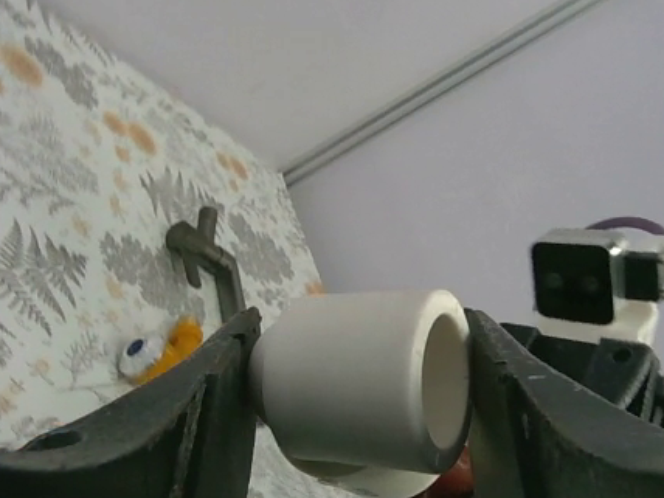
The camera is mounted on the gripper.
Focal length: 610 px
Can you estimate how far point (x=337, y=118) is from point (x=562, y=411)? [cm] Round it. 93
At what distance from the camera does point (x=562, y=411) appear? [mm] 84
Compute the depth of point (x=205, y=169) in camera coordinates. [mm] 775
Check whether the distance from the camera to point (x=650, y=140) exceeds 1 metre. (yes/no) No
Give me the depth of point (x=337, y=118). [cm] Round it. 99
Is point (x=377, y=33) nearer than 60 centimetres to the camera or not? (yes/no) No
